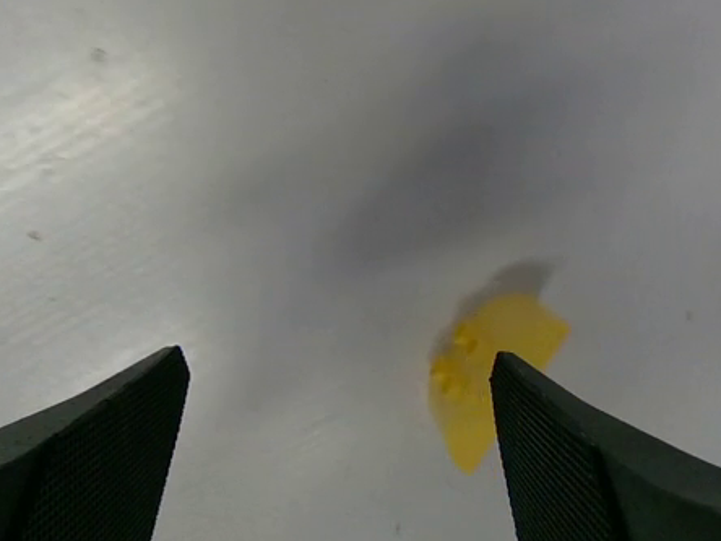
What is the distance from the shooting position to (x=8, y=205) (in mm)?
208

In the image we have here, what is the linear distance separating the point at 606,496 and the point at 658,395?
0.202 m

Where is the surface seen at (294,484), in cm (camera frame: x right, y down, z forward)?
(-2.6, 8.5, 24.9)

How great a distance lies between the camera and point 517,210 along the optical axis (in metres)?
0.229

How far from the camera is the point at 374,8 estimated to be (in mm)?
205

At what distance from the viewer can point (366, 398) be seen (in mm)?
243

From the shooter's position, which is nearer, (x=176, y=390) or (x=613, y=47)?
(x=176, y=390)

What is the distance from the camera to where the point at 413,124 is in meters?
0.217

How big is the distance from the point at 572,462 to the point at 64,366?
19.2cm

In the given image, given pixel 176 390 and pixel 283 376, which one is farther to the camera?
pixel 283 376

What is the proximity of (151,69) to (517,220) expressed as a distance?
13.4 cm

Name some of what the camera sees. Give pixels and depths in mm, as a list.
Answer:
- loose yellow brick [471, 387]: 228 mm

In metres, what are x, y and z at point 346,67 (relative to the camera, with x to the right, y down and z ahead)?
(-0.004, -0.066, 0.209)

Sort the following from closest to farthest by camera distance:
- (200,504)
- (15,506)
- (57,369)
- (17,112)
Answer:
(15,506), (17,112), (57,369), (200,504)

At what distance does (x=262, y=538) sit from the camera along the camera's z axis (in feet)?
0.835

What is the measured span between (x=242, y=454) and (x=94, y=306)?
78 mm

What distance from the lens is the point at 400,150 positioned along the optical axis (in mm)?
219

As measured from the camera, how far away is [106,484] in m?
0.103
